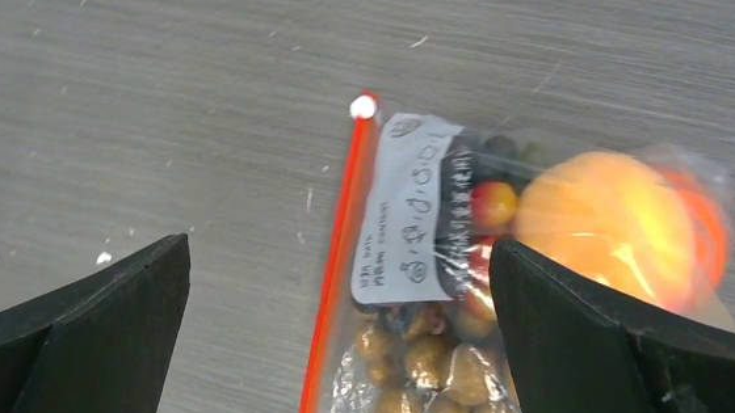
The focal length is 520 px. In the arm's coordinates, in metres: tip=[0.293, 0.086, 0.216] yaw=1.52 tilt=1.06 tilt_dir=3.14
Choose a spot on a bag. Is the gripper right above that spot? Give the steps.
Bag: pixel (411, 411)
Where the gripper would land: (360, 260)
Offset right in the picture ≈ 0.026 m
Offset up in the picture ≈ -0.076 m
Picture right, in the arm's axes = (cos(yaw), sin(yaw)) = (cos(1.52), sin(1.52)) = (0.051, 0.999)
Picture up, in the arm's axes = (-sin(yaw), cos(yaw)) = (-0.999, 0.051)
Move = offset right · picture right + offset up · picture up = 0.026 · (0.051, 0.999) + (-0.076) · (-0.999, 0.051) = (0.077, 0.022) m
Goal = tip + move = (0.293, 0.086) + (0.077, 0.022) = (0.370, 0.108) m
Length of the move = √(0.077² + 0.022²) = 0.080 m
Lined up (within 0.02 m)? 0.080 ≥ 0.02, so no
